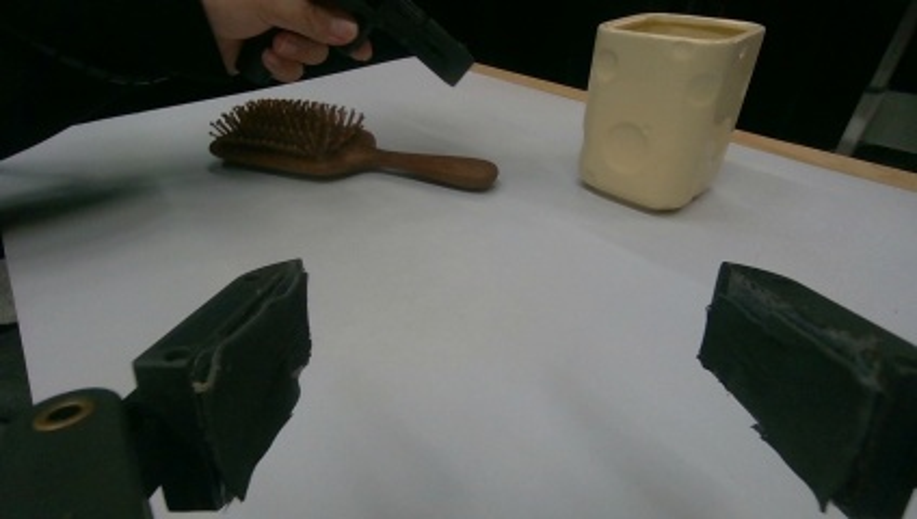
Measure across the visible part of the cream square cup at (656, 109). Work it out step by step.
True span ~ 9.6 cm
Endpoints: (586, 100), (736, 121)
Span in the image = sqrt((736 - 586)**2 + (121 - 100)**2) = 151 px
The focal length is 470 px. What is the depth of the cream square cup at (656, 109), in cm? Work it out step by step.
Depth = focal length * true span / span in the image = 470 * 9.6 / 151 = 29.9 cm
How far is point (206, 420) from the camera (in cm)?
5.9
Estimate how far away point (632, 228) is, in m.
0.30
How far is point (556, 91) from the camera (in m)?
0.55
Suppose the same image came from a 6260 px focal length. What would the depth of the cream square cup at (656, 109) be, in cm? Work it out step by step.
Depth = focal length * true span / span in the image = 6260 * 9.6 / 151 = 398.0 cm
